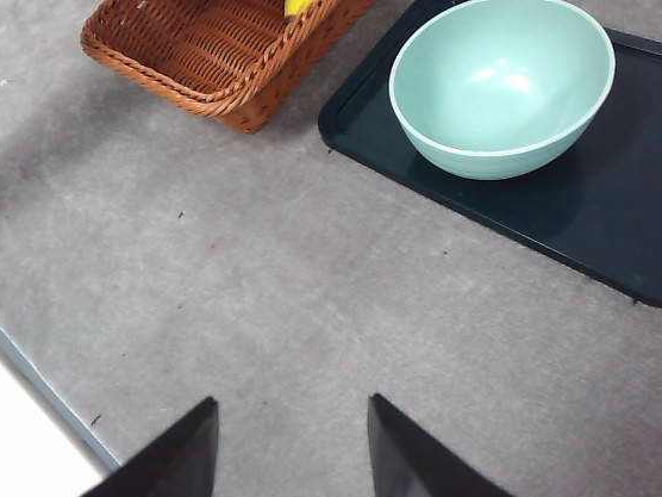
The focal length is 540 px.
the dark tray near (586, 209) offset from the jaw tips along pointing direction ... 8.1 in
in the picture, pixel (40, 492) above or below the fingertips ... below
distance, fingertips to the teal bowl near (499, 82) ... 12.6 in
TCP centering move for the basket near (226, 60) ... 2.1 in to the left, 3.3 in up
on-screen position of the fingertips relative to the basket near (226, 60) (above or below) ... below
